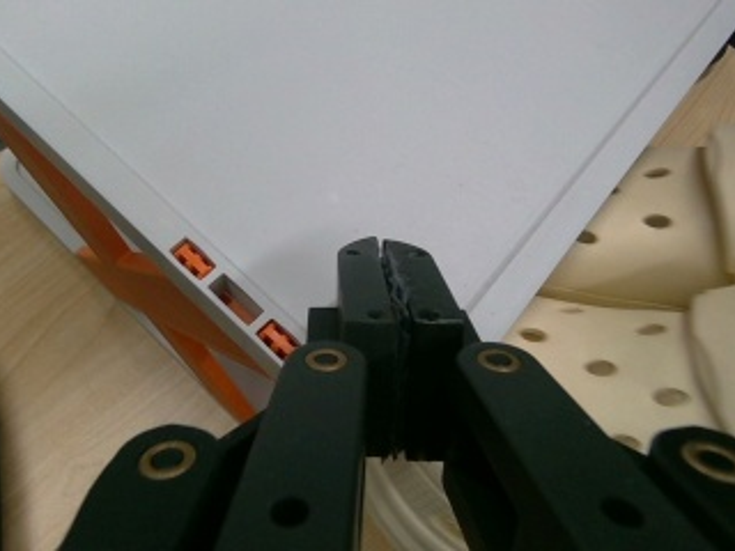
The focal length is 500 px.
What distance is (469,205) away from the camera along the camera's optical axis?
131 mm

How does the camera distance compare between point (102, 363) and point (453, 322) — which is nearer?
point (453, 322)

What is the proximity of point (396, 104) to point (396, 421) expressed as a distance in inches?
3.57

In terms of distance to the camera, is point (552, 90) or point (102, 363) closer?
point (552, 90)

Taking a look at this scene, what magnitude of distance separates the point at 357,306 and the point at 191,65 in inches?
3.54

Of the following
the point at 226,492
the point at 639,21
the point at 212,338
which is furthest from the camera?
the point at 639,21

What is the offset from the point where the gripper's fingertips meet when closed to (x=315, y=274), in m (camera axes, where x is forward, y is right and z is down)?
(0.003, -0.014, -0.002)

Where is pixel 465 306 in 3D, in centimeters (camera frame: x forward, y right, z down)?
(11.8, 2.2, 0.7)

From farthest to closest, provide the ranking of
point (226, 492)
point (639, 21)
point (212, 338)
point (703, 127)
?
point (703, 127) > point (639, 21) > point (212, 338) > point (226, 492)

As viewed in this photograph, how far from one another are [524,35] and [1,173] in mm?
292

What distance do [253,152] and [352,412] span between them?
82 millimetres

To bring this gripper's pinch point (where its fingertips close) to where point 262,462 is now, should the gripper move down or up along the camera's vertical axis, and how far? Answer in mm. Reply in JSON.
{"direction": "down", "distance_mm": 19}

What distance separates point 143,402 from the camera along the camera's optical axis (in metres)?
0.249

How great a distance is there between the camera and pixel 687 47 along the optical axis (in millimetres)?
172

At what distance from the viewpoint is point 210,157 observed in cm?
12.0

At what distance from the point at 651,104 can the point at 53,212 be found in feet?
0.947

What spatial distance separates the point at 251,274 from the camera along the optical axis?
0.365 feet

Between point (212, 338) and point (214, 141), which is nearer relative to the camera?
point (214, 141)

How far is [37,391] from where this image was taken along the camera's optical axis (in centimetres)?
24.1

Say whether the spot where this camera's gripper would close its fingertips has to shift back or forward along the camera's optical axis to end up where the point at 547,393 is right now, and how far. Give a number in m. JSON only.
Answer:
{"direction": "back", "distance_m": 0.044}

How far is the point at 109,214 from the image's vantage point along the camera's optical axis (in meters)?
0.114

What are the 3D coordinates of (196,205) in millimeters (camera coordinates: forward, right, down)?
(115, -40, -16)

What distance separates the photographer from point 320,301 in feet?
0.358

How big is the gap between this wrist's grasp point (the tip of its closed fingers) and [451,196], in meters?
0.035

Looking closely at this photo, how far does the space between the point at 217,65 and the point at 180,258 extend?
0.058m

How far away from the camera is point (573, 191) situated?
13.7 centimetres

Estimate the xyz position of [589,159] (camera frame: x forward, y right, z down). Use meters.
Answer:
(0.144, 0.062, -0.033)
